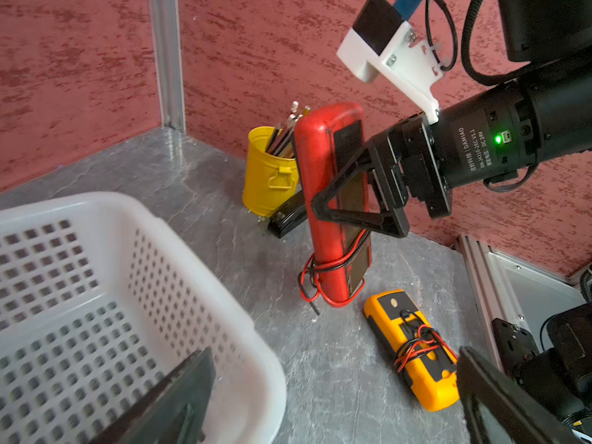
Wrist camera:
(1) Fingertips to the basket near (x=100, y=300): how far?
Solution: 11.9 in.
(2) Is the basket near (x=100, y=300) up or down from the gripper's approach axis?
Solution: Down.
